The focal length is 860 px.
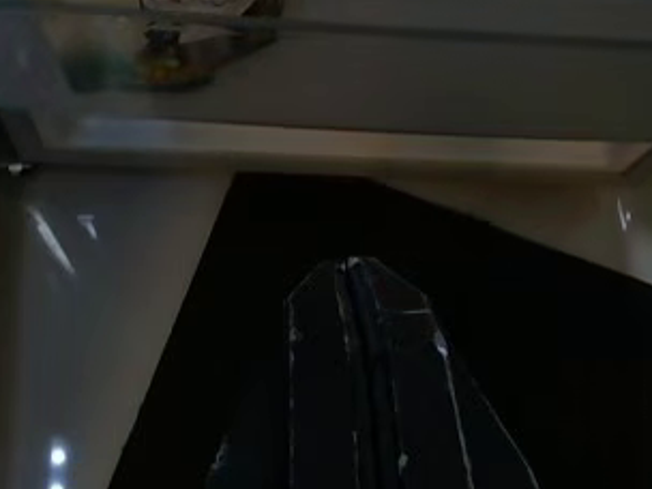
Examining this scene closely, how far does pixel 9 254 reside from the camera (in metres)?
0.684

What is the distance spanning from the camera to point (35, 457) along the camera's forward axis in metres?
0.645

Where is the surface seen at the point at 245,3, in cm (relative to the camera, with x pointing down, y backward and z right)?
(-10.2, -35.7, -3.5)

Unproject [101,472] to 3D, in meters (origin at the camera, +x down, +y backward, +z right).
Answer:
(0.172, -0.649, -0.170)

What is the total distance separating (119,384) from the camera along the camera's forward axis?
0.669 metres

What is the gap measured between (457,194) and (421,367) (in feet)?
2.247

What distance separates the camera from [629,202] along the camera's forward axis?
77.9 cm

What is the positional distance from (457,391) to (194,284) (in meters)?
0.632

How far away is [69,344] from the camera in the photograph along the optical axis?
2.206 feet

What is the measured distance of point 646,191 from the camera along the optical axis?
78.4 cm

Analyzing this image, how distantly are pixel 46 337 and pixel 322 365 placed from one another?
2.068ft

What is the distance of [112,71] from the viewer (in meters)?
0.361

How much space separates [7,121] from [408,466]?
1.925 ft

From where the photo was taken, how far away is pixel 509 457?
7.4 cm

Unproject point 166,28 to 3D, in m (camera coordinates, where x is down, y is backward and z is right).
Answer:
(-0.086, -0.334, -0.064)

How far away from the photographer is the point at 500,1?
16.76 inches

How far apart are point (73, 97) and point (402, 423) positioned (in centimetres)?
33.9
